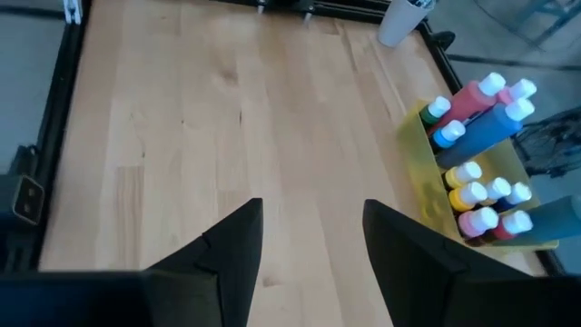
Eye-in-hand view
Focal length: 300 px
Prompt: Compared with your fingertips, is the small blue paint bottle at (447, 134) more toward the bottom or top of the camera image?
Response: Top

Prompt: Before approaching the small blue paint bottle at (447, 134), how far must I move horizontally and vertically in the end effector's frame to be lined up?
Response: Right: 233 mm, then down: 65 mm

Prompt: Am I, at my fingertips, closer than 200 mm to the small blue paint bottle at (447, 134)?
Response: No

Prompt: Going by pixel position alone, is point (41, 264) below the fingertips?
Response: Yes

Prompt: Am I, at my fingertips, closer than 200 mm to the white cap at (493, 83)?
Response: No

